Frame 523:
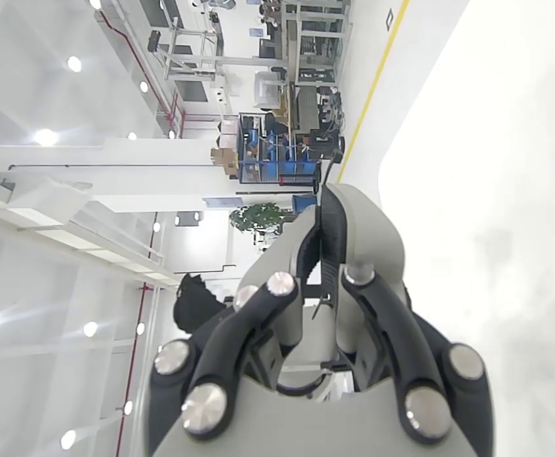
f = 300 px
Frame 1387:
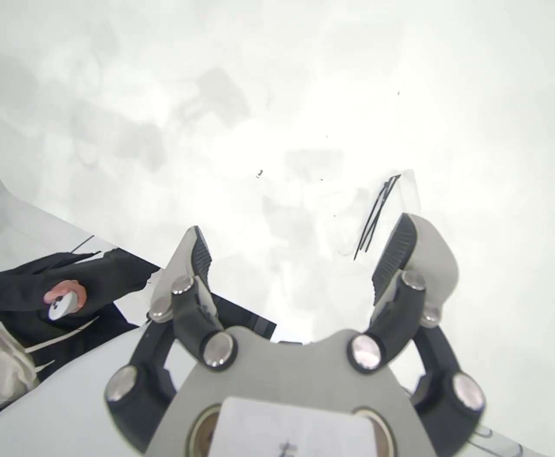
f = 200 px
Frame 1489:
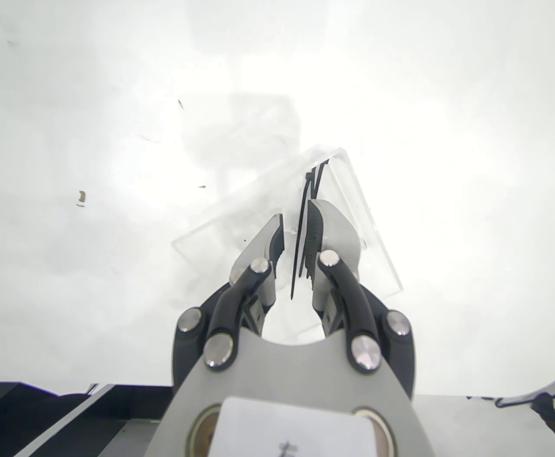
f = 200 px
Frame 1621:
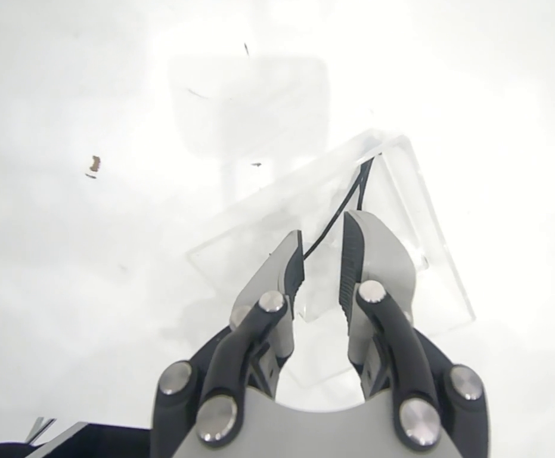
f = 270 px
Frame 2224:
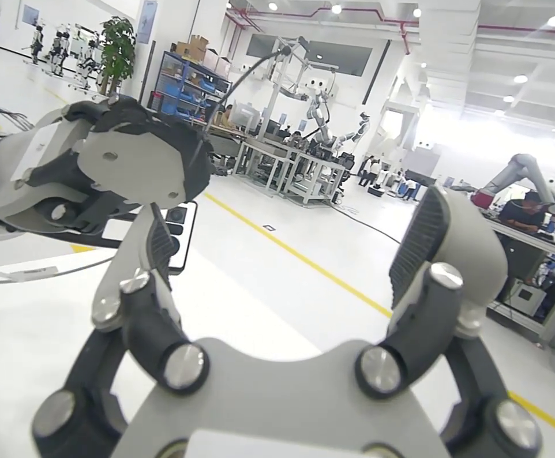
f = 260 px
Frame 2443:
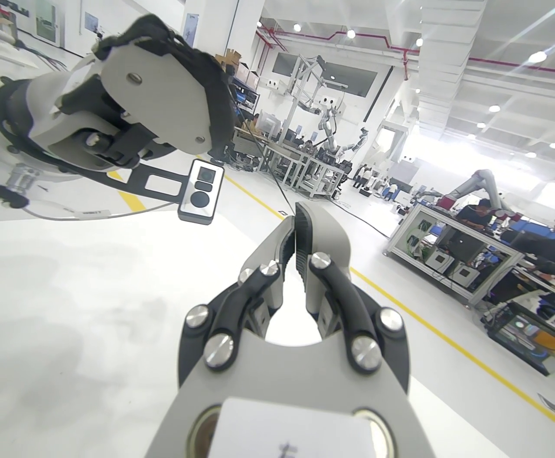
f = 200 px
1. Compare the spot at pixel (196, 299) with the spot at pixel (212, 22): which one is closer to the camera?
The spot at pixel (196, 299)
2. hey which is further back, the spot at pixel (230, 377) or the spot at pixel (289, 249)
The spot at pixel (289, 249)
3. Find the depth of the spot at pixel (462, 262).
2.63m
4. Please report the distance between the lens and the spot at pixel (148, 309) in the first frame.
7.50m
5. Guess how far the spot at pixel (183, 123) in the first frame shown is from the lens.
7.37m
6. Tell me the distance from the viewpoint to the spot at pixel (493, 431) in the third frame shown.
1.64m
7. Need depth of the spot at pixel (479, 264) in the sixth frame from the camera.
2.63m
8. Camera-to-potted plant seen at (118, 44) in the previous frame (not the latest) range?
4.12m
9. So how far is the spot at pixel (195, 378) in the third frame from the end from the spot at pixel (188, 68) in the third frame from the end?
0.12m
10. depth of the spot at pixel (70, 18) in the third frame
0.09m
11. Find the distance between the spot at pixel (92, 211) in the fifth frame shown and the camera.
0.14m
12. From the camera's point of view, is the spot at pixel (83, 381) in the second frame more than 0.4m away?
No
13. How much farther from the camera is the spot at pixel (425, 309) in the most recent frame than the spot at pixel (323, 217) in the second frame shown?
1.90m
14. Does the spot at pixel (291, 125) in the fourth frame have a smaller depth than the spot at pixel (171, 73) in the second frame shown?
Yes
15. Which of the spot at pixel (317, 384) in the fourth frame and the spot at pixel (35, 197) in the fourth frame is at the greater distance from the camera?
The spot at pixel (317, 384) in the fourth frame
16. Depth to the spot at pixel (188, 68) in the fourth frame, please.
0.12m
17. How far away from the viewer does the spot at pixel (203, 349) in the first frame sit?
0.08m
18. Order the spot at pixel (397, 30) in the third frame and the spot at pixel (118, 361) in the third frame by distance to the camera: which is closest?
The spot at pixel (397, 30) in the third frame
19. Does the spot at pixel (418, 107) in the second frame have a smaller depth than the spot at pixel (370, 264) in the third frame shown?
No
